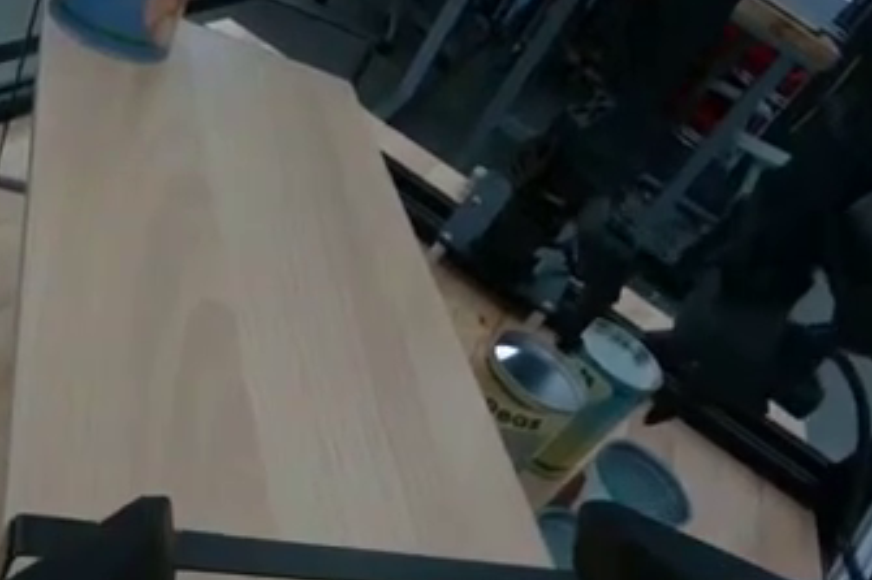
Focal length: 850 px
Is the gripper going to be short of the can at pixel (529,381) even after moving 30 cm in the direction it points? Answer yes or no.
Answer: yes
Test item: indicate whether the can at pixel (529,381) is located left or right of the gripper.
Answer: right
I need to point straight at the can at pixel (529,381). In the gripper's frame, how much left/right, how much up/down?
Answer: right by 11.5 cm, then down by 10.2 cm
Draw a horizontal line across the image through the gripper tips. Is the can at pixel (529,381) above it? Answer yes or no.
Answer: yes
